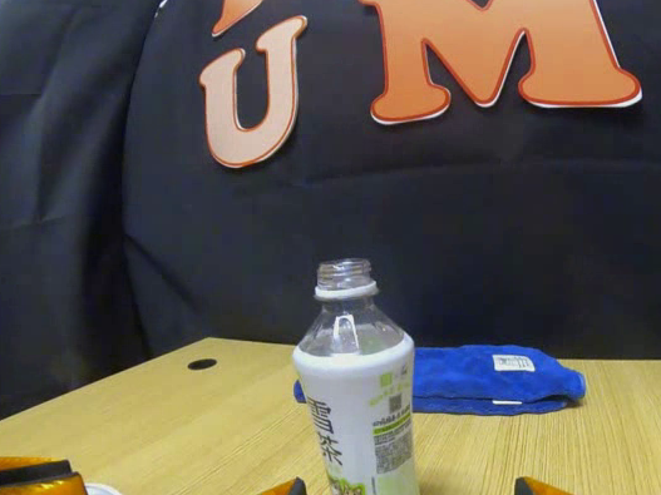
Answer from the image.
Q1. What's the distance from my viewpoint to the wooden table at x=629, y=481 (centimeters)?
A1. 19.1cm

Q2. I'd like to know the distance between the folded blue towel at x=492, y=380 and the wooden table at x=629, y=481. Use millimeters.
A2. 200mm

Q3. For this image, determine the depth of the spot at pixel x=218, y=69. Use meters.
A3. 0.765m

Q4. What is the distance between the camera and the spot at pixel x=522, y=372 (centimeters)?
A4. 38.1cm

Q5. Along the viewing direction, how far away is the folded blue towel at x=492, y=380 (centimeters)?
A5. 38.0cm

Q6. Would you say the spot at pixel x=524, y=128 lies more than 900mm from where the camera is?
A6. no

